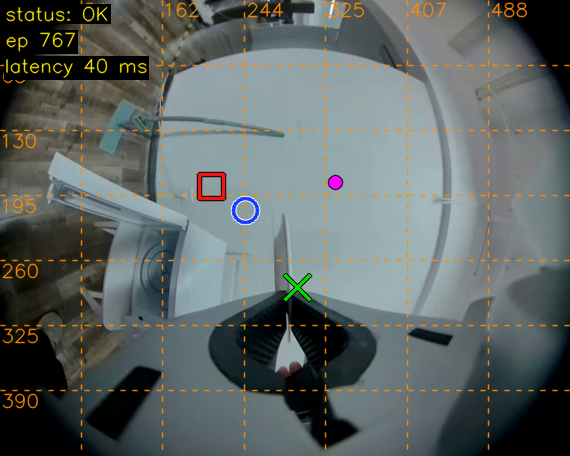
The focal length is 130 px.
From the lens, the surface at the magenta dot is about 63.7 cm away.
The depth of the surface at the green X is 74.9 cm.
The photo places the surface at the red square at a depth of 65.2 cm.
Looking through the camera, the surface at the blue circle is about 67.2 cm away.
